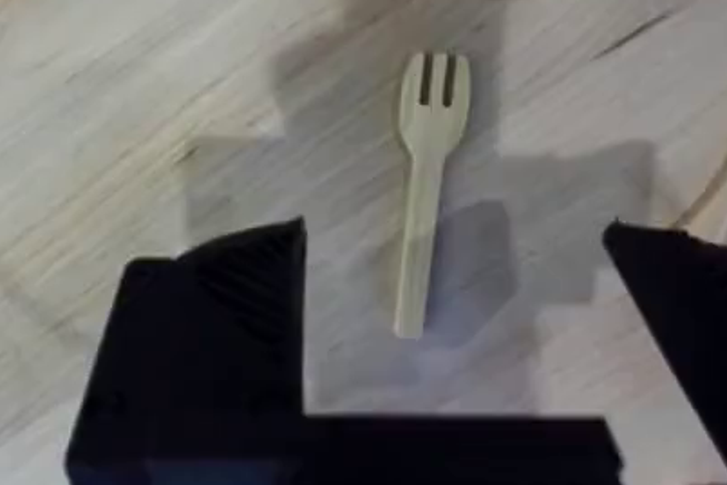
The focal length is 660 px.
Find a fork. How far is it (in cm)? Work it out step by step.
Location: (436, 76)
Edges: (408, 338), (440, 54)
Size in the image = sqrt((440 - 408)^2 + (338 - 54)^2) = 286 px
Physical size ≈ 11.5 cm
Distance from the camera = focal length * physical size / size in the image = 660 * 11.5 / 286 = 26.5 cm
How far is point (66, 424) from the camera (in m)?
0.279
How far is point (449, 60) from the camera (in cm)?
24.6
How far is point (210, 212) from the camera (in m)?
0.259
